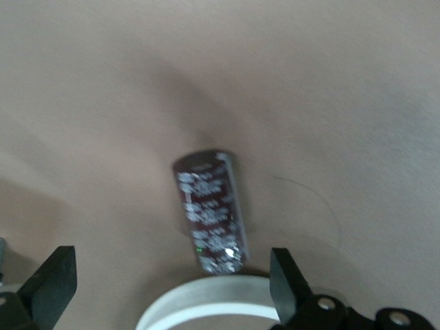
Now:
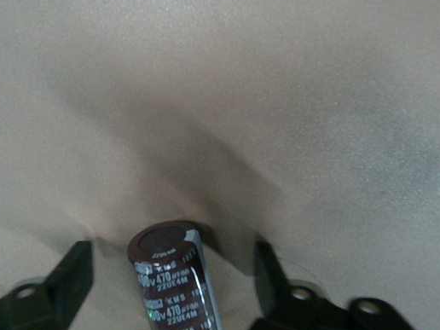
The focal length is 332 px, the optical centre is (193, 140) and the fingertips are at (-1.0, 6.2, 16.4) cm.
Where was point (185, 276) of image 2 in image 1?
[218, 186]
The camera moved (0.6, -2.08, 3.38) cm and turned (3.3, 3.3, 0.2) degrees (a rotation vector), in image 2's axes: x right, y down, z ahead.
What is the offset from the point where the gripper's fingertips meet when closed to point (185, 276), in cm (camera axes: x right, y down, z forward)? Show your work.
Match in image 1: (218, 186)
Lens distortion: small
Without the rotation = (218, 186) rotated by (-3.3, -3.3, -0.2) degrees = (199, 205)
Parallax in y = 205 − 276 = -71 px
Pixels from centre = 205 − 140 = 65 px
Depth = (focal length × move down − pixels from centre × move ahead) / parallax = (332 × (-2.08) − 65 × 3.38) / (-71) = (-690.56 − 219.7) / (-71) = -910.26 / (-71) = 12.8 cm
Right of the camera = (x − centre x) × depth / focal length = (185 − 193) × 12.8 / 332 = -0.3 cm
Down from the camera = (y − centre y) × depth / focal length = (276 − 140) × 12.8 / 332 = 5.2 cm
From the fingertips = (right, down, depth) − fingertips = (-0.3, 5.2, 12.8) − (-1.0, 6.2, 16.4) = (0.7, -1.0, -3.6) cm
Would closing now pinch that exact spot? maybe
